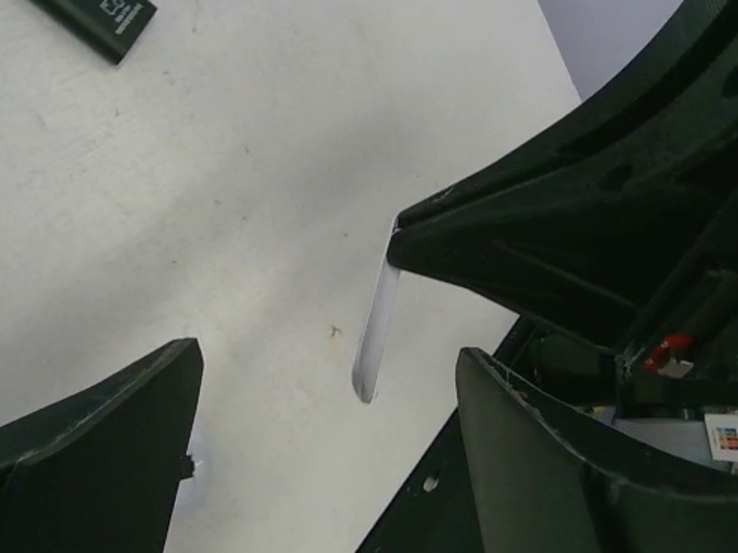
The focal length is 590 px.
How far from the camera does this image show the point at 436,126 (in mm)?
445

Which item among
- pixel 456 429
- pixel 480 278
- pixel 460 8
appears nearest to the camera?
pixel 480 278

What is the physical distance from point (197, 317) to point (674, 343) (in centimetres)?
21.0

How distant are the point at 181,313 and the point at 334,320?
97mm

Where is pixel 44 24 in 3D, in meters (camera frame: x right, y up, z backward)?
(-0.147, 0.114, -0.261)

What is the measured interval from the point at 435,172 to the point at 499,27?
18.3 centimetres

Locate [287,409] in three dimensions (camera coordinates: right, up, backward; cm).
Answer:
(-4.4, -7.2, -31.8)

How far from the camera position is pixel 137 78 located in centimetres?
28.9

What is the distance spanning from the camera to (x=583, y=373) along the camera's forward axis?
440mm

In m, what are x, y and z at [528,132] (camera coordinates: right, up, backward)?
(0.141, 0.127, -0.533)

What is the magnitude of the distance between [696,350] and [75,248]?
0.241 meters

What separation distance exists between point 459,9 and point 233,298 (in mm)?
327

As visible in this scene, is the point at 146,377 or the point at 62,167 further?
the point at 62,167

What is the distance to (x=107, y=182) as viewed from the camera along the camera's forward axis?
270mm

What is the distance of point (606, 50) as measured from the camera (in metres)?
0.600

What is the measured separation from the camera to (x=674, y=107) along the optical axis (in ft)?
0.460

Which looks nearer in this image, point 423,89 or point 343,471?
point 343,471

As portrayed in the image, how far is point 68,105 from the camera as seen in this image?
0.263 metres

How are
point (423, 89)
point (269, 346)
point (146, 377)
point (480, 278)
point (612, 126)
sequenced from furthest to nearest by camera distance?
1. point (423, 89)
2. point (269, 346)
3. point (480, 278)
4. point (612, 126)
5. point (146, 377)

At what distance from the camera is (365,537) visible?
0.345 metres

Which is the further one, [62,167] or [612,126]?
[62,167]

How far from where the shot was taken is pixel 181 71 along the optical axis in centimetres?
30.6

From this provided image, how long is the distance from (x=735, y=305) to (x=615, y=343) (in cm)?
3.7
